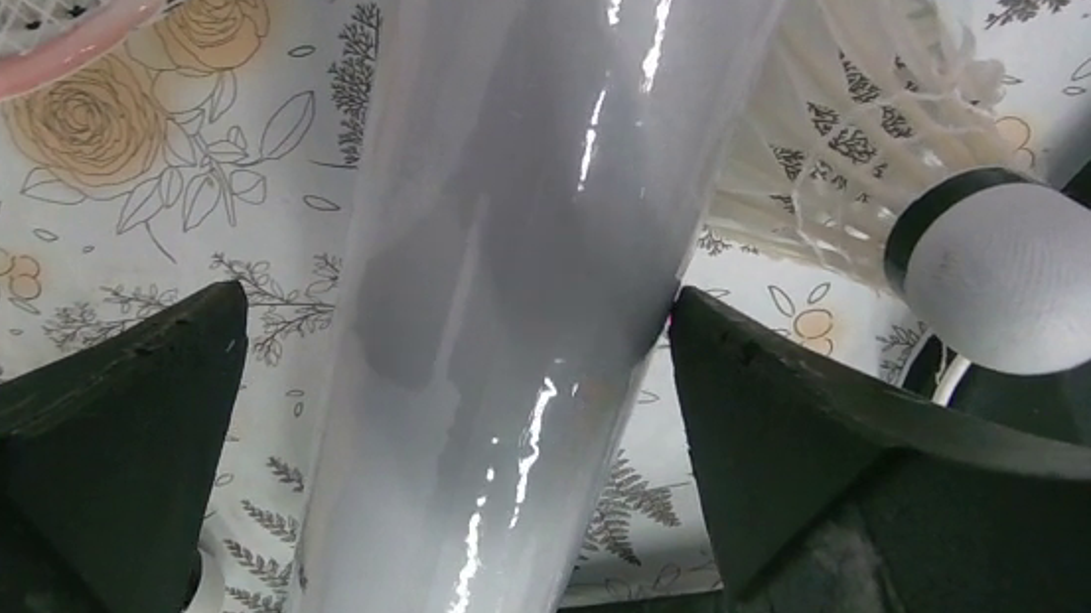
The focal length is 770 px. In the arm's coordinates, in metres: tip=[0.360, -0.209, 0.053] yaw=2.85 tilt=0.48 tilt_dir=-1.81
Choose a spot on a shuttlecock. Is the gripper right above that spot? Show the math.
Shuttlecock: pixel (874, 170)
Spot straight below the gripper: (452, 301)
Offset right in the picture ≈ 0.070 m
Offset up in the picture ≈ 0.032 m
Picture right, in the arm's axes = (cos(yaw), sin(yaw)) = (cos(2.85), sin(2.85)) = (-0.958, 0.287)
Picture up, in the arm's axes = (-sin(yaw), cos(yaw)) = (-0.287, -0.958)
Move = offset right × picture right + offset up × picture up = 0.070 × (-0.958, 0.287) + 0.032 × (-0.287, -0.958) = (-0.076, -0.011) m
New position = tip + move = (0.360, -0.209) + (-0.076, -0.011) = (0.284, -0.220) m
Distance to move = √((-0.076)² + (-0.011)²) = 0.077 m
Lined up (within 0.02 m)? 0.077 ≥ 0.02, so no
